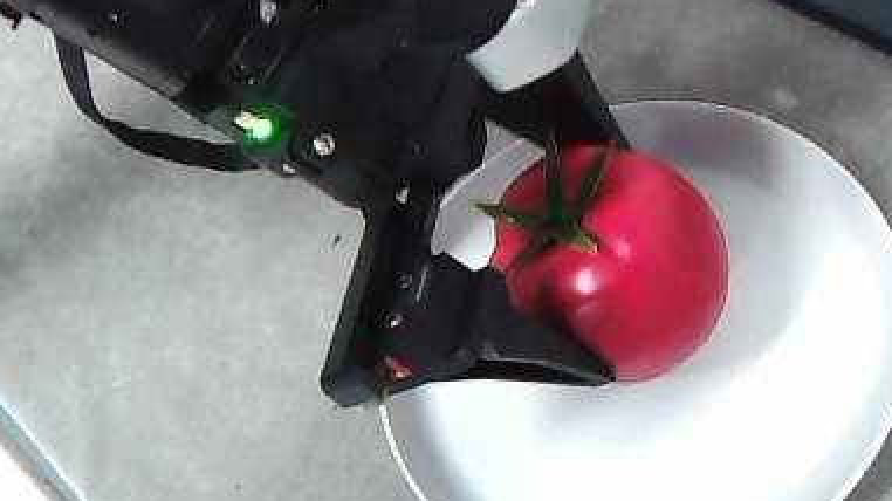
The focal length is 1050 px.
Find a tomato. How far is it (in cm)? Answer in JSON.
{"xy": [609, 251], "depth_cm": 31.1}
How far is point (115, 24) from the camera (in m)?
0.241
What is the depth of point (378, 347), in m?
0.285
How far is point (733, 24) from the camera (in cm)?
42.3
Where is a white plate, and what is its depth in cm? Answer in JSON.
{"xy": [614, 490], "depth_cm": 36.0}
